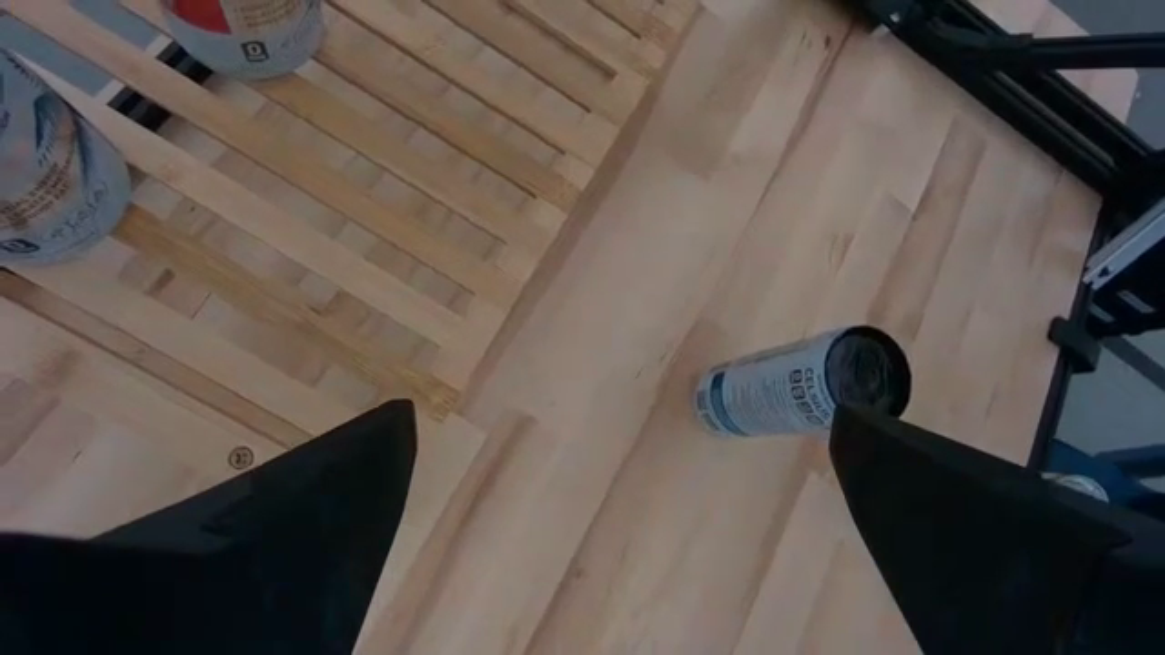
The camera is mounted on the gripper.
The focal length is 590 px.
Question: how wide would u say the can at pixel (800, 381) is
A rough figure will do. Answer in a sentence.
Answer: Width-wise, the can at pixel (800, 381) comes in at 5 centimetres.

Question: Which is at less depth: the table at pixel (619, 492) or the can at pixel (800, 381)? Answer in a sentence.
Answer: In the comparison between the table at pixel (619, 492) and the can at pixel (800, 381), the closer to the camera is the can.

